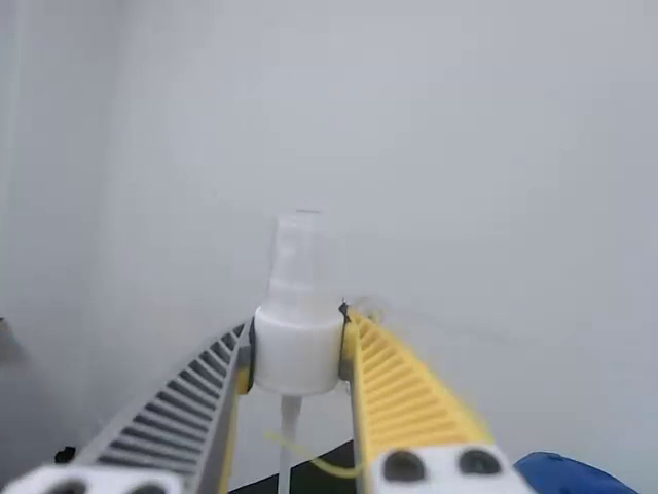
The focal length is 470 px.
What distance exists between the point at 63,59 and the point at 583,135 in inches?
50.29

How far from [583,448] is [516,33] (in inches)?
20.62

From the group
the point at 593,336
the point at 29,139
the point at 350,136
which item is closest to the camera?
the point at 593,336

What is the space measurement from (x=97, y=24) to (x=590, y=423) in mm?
1422

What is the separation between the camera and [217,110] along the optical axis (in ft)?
3.188

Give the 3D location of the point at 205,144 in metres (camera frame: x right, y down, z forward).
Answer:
(-0.239, -0.207, 0.994)

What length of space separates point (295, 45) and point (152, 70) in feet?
1.462

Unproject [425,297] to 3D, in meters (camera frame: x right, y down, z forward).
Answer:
(0.156, 0.081, 0.682)

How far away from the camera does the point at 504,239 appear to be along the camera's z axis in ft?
2.020

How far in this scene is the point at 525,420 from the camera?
59.3 cm

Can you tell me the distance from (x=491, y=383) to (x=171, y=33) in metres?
0.984

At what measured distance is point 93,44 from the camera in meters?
1.281

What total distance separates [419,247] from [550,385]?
0.243 meters

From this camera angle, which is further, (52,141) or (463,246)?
(52,141)

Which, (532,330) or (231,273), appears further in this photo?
(231,273)

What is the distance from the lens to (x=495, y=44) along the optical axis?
635 mm

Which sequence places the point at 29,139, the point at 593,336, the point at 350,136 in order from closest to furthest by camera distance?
the point at 593,336, the point at 350,136, the point at 29,139

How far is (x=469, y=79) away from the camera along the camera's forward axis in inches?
25.73

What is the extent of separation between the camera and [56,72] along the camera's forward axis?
49.79 inches

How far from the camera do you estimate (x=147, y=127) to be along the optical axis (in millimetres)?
1125

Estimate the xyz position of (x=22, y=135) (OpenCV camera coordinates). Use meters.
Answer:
(-0.795, -0.287, 1.262)

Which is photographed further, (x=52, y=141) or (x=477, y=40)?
(x=52, y=141)

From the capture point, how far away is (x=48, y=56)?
1.255 m
